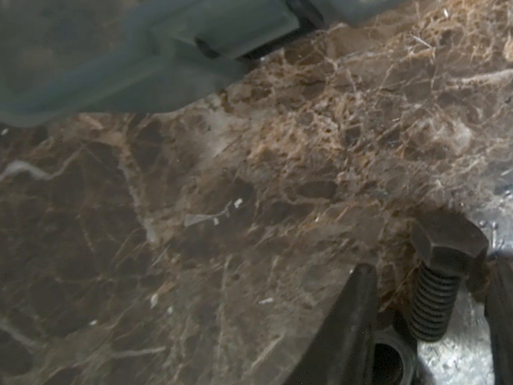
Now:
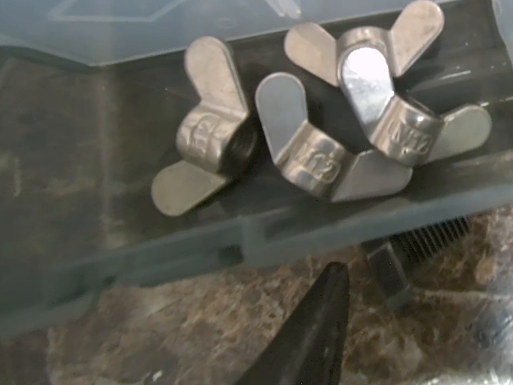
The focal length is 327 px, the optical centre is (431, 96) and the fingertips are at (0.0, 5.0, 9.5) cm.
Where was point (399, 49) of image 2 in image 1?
out of view
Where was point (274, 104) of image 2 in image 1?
out of view
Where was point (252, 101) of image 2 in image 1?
out of view
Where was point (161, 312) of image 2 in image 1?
[226, 150]
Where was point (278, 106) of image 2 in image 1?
out of view
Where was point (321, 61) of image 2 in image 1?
out of view
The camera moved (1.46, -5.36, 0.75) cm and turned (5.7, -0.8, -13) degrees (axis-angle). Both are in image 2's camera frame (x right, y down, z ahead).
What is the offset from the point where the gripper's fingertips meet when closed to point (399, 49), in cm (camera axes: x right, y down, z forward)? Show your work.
Match in image 1: out of view, so can't triangulate
Depth: about 10.8 cm
Right of the camera = (x - centre x) * depth / focal length = (399 - 431) * 10.8 / 327 = -1.1 cm
Down from the camera = (y - centre y) * depth / focal length = (49 - 96) * 10.8 / 327 = -1.6 cm
From the fingertips = (right, down, depth) - fingertips = (-1.1, -1.6, 10.8) - (0.0, 5.0, 9.5) = (-1.1, -6.6, 1.3) cm
Between the fingers? no
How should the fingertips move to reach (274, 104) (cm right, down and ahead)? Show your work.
Match in image 1: out of view, so can't triangulate
Depth: about 10.5 cm
Right of the camera = (x - centre x) * depth / focal length = (274 - 431) * 10.5 / 327 = -5.0 cm
Down from the camera = (y - centre y) * depth / focal length = (104 - 96) * 10.5 / 327 = 0.3 cm
From the fingertips = (right, down, depth) - fingertips = (-5.0, 0.3, 10.5) - (0.0, 5.0, 9.5) = (-5.0, -4.7, 1.0) cm
Between the fingers? no
